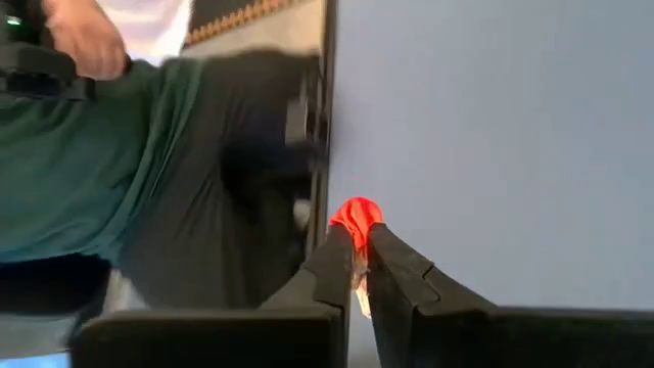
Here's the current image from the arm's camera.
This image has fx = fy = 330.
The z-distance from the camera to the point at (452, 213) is 302 millimetres.
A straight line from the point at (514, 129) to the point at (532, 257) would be 113 millimetres long.
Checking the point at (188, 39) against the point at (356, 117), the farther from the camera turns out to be the point at (188, 39).
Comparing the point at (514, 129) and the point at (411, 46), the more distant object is the point at (411, 46).
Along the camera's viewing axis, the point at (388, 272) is 76 millimetres out.
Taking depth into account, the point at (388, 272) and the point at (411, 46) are 357 millimetres apart.
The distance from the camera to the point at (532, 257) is 262 millimetres.
